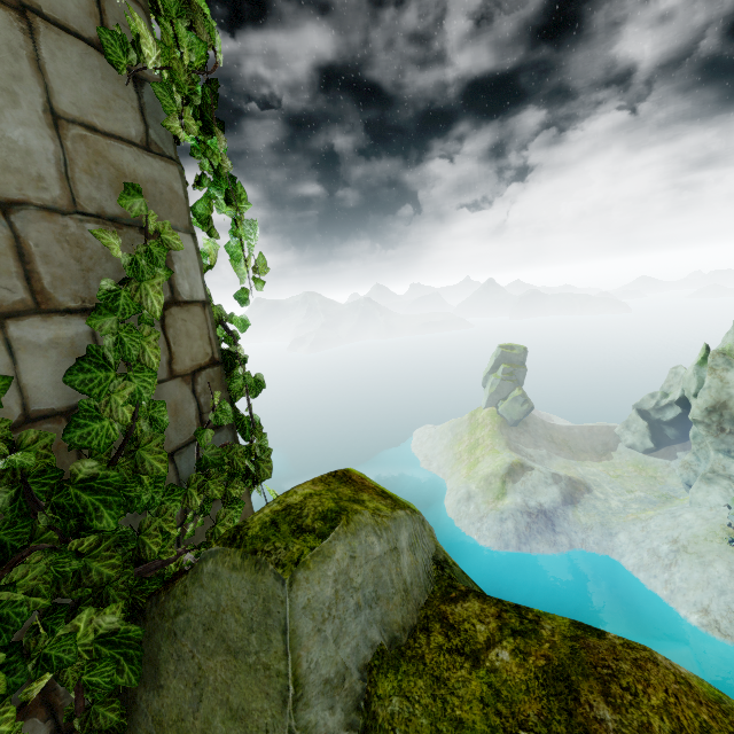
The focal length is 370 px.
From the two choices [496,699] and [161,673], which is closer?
[496,699]

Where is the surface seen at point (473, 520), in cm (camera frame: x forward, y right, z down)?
(6269, 1812, 2615)

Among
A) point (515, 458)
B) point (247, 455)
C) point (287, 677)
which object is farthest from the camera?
point (515, 458)

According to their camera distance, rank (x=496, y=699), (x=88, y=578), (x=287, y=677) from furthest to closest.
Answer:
1. (x=88, y=578)
2. (x=496, y=699)
3. (x=287, y=677)

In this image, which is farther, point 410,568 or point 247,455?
point 247,455

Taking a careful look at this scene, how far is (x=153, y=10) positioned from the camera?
2045 mm

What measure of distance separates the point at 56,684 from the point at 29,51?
223cm

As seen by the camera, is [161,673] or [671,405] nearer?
[161,673]

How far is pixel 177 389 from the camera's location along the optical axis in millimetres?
1830

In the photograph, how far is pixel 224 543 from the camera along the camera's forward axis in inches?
49.6

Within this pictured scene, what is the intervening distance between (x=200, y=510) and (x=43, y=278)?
1.24m

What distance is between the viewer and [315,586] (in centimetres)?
114

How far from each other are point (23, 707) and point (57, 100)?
2119 millimetres

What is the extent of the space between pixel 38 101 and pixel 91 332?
0.84m

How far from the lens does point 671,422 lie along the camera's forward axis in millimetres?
69500

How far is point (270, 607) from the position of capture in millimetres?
1098

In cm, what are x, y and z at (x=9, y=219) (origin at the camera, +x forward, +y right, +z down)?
(124, -120, -50)

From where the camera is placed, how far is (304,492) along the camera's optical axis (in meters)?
1.49

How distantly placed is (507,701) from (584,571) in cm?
6660

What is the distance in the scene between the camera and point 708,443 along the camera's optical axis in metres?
53.4

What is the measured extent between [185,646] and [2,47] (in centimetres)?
211

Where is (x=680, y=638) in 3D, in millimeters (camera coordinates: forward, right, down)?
(41906, 35817, 30971)

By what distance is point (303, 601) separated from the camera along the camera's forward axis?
110 cm
